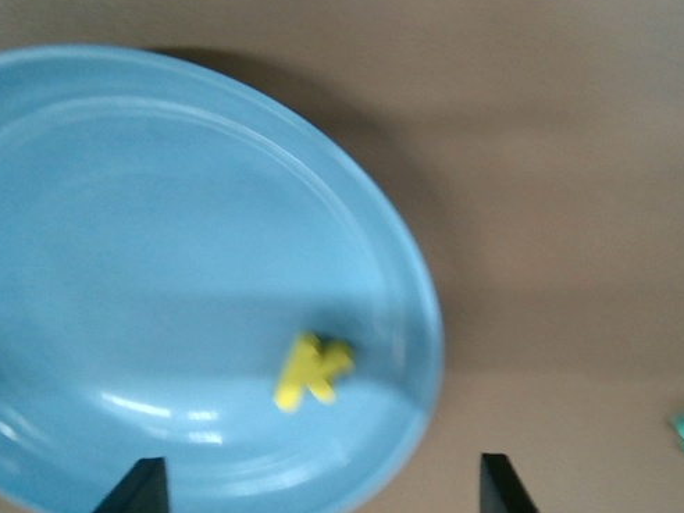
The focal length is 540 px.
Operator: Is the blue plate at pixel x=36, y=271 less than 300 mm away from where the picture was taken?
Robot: yep
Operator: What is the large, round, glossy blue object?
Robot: A plate
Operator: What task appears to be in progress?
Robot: Possibly picking or placing a toy letter
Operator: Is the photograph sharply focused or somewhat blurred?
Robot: Somewhat blurred
